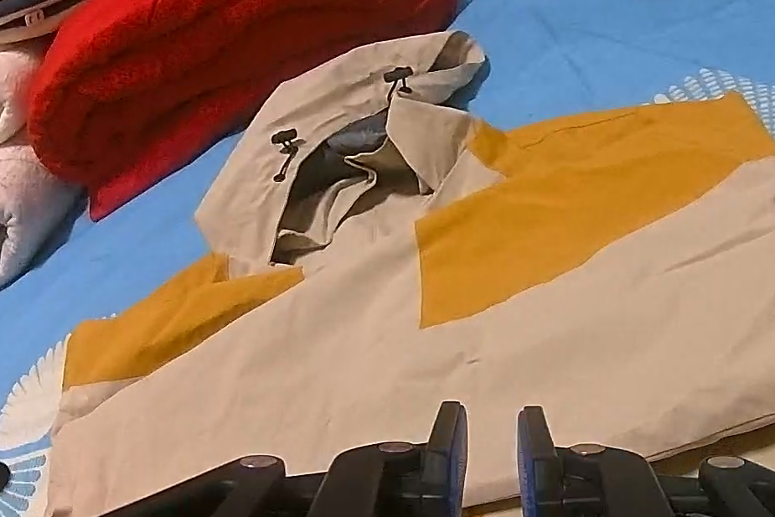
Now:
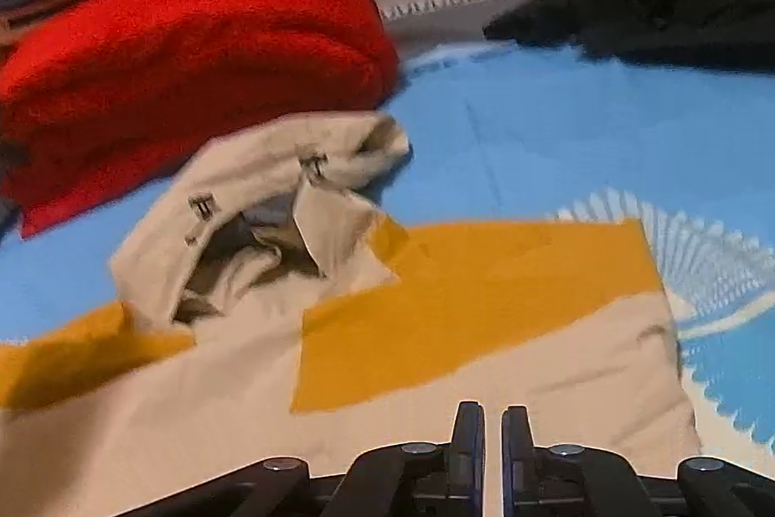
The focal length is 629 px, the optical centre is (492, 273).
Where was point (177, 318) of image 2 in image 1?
[275, 259]
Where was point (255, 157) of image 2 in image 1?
[328, 89]
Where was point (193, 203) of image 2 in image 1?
[277, 140]
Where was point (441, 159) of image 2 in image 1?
[522, 64]
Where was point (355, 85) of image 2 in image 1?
[417, 8]
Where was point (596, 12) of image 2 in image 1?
out of view
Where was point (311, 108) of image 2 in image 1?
[374, 37]
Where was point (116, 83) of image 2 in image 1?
[168, 45]
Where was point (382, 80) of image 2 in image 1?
out of view
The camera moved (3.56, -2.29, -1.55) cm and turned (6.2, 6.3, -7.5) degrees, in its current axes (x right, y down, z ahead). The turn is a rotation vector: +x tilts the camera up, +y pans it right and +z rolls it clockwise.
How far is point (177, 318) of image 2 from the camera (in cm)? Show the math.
In image 1: (275, 259)
Lens distortion: too large to triangulate
Estimated depth ~ 46.6 cm
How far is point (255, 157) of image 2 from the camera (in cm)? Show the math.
In image 1: (328, 89)
Lens distortion: too large to triangulate
Estimated depth ~ 58.4 cm
